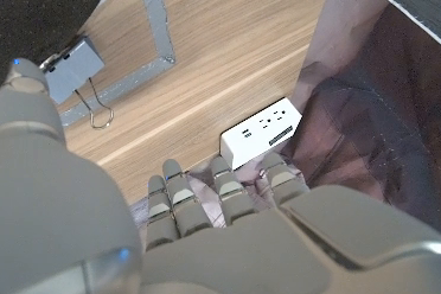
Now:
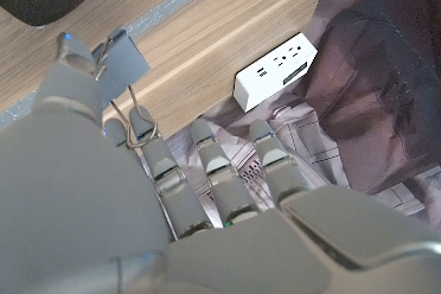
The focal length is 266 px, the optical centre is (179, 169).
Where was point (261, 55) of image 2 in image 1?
[246, 117]
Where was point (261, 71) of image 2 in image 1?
[246, 132]
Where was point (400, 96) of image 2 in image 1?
[387, 163]
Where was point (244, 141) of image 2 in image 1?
hidden
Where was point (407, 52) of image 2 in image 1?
[392, 120]
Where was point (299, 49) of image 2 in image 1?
[283, 113]
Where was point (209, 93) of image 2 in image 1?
[193, 150]
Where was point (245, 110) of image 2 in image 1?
[232, 168]
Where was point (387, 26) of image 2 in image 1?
[370, 95]
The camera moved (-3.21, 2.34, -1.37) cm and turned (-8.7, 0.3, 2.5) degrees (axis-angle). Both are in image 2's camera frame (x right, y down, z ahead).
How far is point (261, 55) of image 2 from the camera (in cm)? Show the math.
Same point in image 1: (246, 117)
Lens distortion: small, but non-square pixels can throw off triangulation
Depth ≈ 46.4 cm
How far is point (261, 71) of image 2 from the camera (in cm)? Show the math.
Same point in image 1: (246, 132)
Lens distortion: small, but non-square pixels can throw off triangulation
Depth ≈ 46.2 cm
